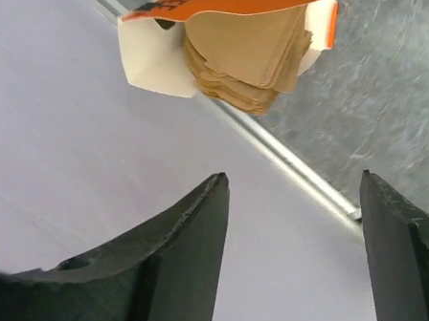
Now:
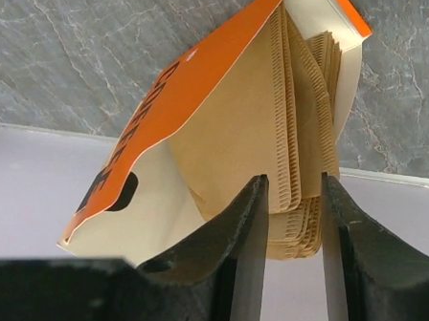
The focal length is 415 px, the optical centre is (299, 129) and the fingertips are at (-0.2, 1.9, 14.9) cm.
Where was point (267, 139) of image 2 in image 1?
[267, 53]
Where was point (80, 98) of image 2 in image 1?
out of view
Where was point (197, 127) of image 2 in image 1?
[224, 23]
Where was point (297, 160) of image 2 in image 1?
[279, 71]
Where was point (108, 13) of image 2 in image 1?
out of view
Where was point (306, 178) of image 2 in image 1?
[279, 81]
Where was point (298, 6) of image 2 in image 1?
[311, 11]
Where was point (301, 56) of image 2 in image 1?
[300, 33]
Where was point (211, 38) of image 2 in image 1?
out of view
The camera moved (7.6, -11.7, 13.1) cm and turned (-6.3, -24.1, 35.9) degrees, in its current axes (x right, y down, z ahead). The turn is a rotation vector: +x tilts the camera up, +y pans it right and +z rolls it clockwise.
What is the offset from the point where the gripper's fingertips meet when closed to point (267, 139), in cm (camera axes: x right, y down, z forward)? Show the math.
Same point in image 1: (267, 53)
Lens distortion: small
Without the rotation = (267, 53) rotated by (6.3, 24.1, -35.9) degrees = (380, -16)
Parallax in y = -16 - 139 = -155 px
Pixels from centre = -16 - 129 = -145 px
Depth = (focal length * move down - pixels from centre * move ahead) / parallax = (415 * (-11.7) - (-145) * 13.1) / (-155) = (-4855.5 - (-1899.5)) / (-155) = -2956 / (-155) = 19.1 cm
Right of the camera = (x - centre x) * depth / focal length = (267 - 299) * 19.1 / 415 = -1.5 cm
Down from the camera = (y - centre y) * depth / focal length = (139 - 129) * 19.1 / 415 = 0.5 cm
Offset = (right, down, depth) - fingertips = (-1.5, 0.5, 19.1) - (-0.2, 1.9, 14.9) = (-1.3, -1.4, 4.2) cm
Between the fingers? no
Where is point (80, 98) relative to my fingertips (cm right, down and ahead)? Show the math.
Same point in image 1: out of view, so can't triangulate
Depth: about 33.0 cm
Right of the camera = (x - centre x) * depth / focal length = (80 - 299) * 33.0 / 415 = -17.4 cm
Down from the camera = (y - centre y) * depth / focal length = (98 - 129) * 33.0 / 415 = -2.5 cm
Offset = (right, down, depth) - fingertips = (-17.4, -2.5, 33.0) - (-0.2, 1.9, 14.9) = (-17.2, -4.4, 18.1) cm
Between the fingers? no
